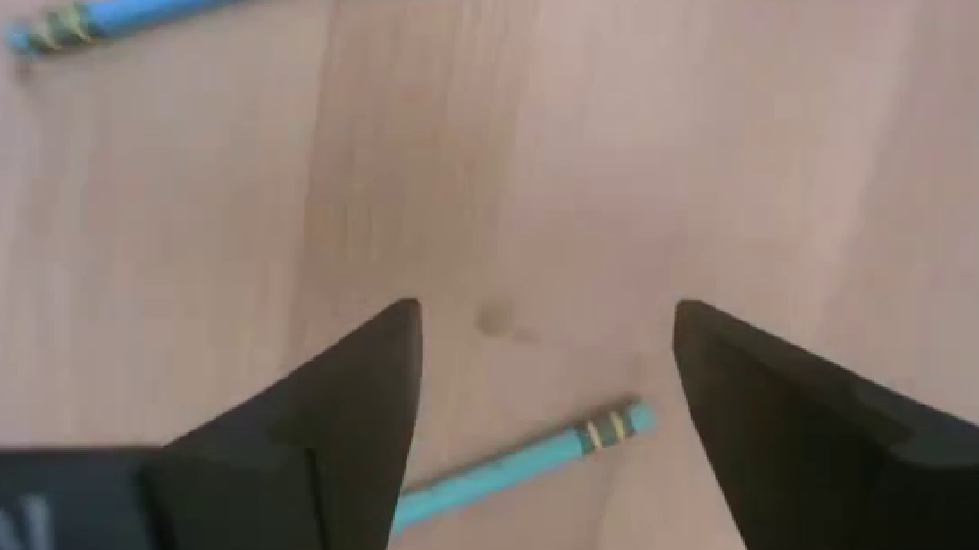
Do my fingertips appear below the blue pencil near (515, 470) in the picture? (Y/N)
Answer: N.
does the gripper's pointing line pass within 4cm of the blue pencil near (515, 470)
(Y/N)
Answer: N
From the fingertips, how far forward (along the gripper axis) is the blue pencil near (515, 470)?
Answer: I'd say 2.7cm.
